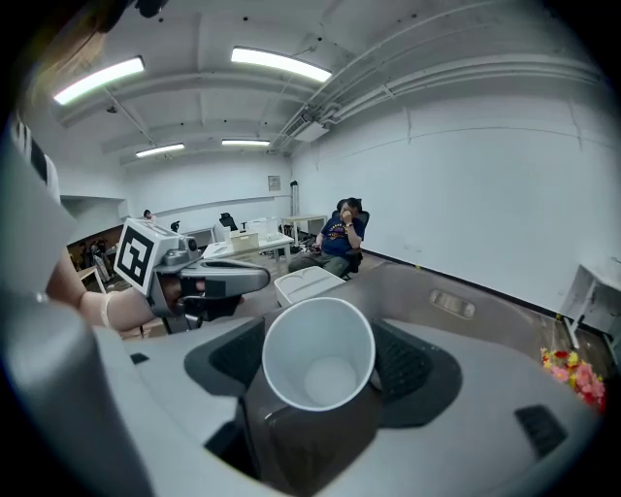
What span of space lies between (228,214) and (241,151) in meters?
2.071

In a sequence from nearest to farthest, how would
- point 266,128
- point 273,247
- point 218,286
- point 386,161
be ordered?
point 218,286 → point 273,247 → point 386,161 → point 266,128

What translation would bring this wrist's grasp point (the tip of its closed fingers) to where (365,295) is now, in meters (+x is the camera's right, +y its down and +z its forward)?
(0.087, 0.028, 0.129)

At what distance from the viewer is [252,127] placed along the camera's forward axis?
2.959m

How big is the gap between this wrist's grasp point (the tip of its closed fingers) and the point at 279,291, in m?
0.393

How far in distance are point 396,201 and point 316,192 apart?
234.6 cm

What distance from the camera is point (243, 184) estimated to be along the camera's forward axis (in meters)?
4.184

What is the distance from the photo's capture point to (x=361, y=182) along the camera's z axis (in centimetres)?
269.6

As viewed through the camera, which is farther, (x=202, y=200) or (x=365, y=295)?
(x=202, y=200)

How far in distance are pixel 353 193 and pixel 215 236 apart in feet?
13.896

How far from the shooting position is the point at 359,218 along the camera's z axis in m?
1.524

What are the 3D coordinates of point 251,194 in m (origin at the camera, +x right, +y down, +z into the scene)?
(-2.199, -1.765, 4.416)

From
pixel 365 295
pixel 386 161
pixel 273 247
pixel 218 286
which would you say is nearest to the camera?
pixel 218 286

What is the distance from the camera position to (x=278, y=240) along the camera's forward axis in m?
1.444

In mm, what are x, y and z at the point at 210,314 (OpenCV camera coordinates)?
(-159, 97, 174)

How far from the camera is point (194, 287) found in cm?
13.3

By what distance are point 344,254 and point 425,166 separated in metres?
1.807

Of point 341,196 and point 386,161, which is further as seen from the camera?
point 341,196

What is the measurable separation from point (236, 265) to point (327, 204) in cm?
373.7

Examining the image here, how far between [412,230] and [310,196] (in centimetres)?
311.6

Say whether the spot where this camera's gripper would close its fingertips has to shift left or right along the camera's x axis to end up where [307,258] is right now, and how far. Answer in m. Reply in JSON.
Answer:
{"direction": "left", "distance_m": 0.109}

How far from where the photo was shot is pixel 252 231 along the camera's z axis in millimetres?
1447

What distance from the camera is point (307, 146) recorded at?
3851mm

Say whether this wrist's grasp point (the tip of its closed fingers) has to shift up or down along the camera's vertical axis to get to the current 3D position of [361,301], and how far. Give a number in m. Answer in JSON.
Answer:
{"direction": "down", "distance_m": 0.036}

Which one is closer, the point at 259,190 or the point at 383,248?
the point at 383,248

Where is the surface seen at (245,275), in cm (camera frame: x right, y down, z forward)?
(-8.5, 3.2, 15.9)

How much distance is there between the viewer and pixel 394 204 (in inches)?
89.05
